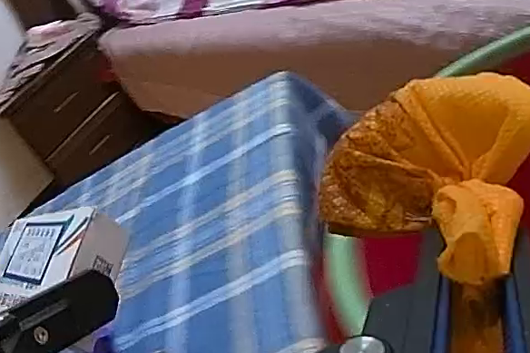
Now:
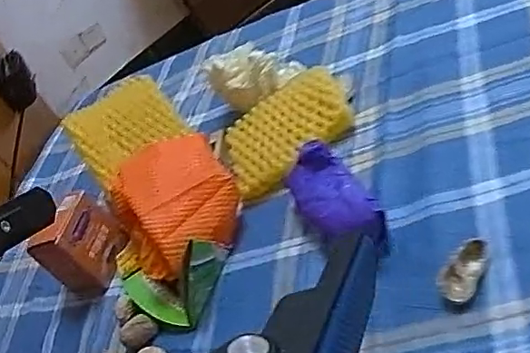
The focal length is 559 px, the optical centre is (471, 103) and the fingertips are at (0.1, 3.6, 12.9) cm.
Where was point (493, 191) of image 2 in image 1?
[181, 314]
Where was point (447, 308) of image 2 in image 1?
out of view
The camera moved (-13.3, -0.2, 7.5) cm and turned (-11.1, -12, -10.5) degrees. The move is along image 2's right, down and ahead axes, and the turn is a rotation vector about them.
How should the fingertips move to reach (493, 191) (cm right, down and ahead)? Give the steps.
Same point in image 1: (181, 314)
Lens distortion: too large to triangulate
Estimated depth ≈ 25.7 cm
Right of the camera = (x - centre x) × depth / focal length = (493 - 471) × 25.7 / 559 = 1.0 cm
Down from the camera = (y - centre y) × depth / focal length = (191 - 103) × 25.7 / 559 = 4.0 cm
From the fingertips = (right, down, depth) - fingertips = (1.0, 4.0, 25.7) - (0.1, 3.6, 12.9) = (0.9, 0.4, 12.8) cm
If I closed now, would that point be between the fingertips? no
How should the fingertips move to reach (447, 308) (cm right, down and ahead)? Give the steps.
Same point in image 1: out of view, so can't triangulate
Estimated depth ≈ 21.6 cm
Right of the camera ≈ -1.0 cm
Down from the camera ≈ 8.3 cm
From the fingertips = (right, down, depth) - fingertips = (-1.0, 8.3, 21.6) - (0.1, 3.6, 12.9) = (-1.1, 4.7, 8.7) cm
If I closed now, would that point be between the fingertips? no
